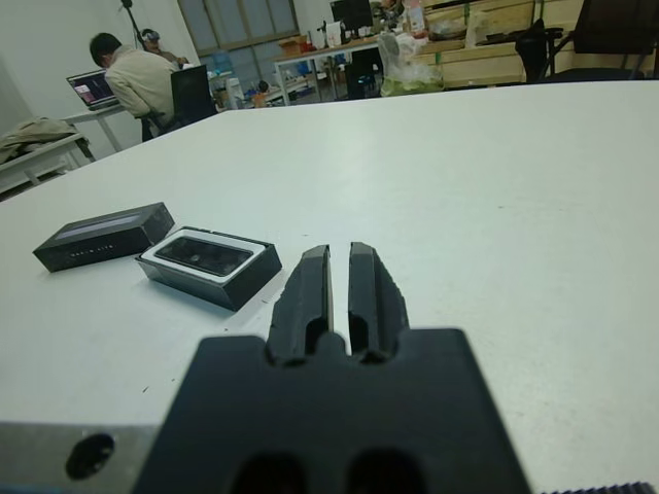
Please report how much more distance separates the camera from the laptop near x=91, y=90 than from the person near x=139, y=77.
53.1 cm.
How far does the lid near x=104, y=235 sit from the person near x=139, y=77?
218.8 cm.
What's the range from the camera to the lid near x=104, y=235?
27.5 cm.
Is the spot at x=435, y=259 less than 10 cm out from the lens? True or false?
False.
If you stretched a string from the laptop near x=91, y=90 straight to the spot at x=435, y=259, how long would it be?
330.4 cm.
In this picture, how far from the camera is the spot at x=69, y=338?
20.7 cm.
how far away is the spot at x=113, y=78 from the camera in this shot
179.4 cm.
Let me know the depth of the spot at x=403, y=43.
210.6 cm.
